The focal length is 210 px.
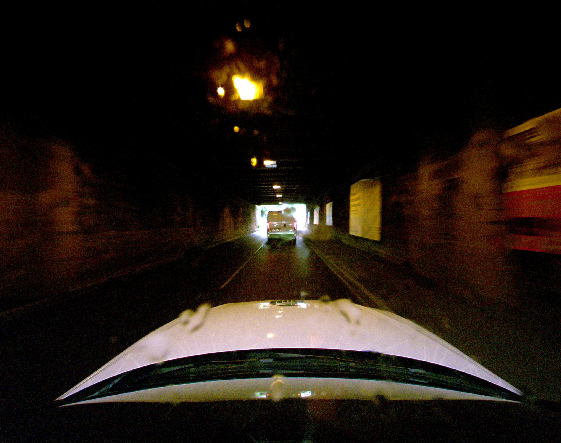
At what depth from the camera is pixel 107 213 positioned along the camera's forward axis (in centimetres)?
612

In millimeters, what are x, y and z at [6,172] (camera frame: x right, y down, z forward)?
(-5259, -900, 3966)

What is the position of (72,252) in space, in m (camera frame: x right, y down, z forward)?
(-5.15, 0.77, 5.09)

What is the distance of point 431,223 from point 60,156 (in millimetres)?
8875

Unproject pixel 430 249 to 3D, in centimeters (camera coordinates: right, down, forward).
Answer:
(342, 69, 492)

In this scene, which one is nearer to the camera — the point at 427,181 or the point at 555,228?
the point at 555,228

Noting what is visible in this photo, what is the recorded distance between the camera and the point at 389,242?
6.85 m

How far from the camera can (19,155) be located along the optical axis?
4.18 m

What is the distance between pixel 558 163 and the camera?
259cm

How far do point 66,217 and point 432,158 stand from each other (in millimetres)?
8772

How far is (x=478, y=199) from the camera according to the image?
3698 millimetres

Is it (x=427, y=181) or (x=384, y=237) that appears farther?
(x=384, y=237)

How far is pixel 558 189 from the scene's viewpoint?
260 cm

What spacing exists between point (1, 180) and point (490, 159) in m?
8.74

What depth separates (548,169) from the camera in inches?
106

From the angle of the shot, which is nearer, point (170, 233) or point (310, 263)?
point (310, 263)

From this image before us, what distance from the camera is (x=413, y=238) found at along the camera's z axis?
219 inches

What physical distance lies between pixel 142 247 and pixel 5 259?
364cm

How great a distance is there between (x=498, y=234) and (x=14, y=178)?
8717mm

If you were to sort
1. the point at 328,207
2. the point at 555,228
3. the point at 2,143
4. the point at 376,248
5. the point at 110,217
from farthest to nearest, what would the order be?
1. the point at 328,207
2. the point at 376,248
3. the point at 110,217
4. the point at 2,143
5. the point at 555,228

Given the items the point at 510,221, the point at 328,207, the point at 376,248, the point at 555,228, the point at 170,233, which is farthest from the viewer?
the point at 328,207

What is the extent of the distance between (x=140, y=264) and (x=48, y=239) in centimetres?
275

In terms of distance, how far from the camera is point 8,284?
3.95 metres
